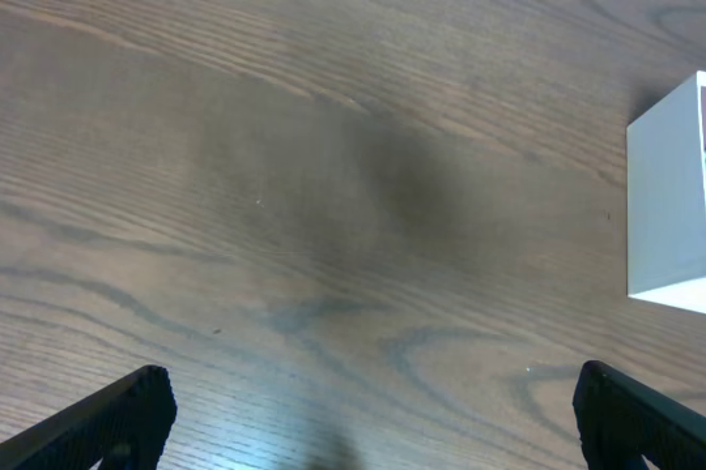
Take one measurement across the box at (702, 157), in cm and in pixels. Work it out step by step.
Real size ≈ 21.4 cm
Edges: (702, 72), (702, 312)
Apparent size = 312 − 72 = 240 px
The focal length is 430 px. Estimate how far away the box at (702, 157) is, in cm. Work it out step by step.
Depth = focal length × real size / apparent size = 430 × 21.4 / 240 = 38.3 cm
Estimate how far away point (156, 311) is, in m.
0.346
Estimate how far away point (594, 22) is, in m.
0.493
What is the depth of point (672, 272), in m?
0.344
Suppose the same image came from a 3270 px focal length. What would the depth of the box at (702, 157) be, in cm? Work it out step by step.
Depth = focal length × real size / apparent size = 3270 × 21.4 / 240 = 291.6 cm
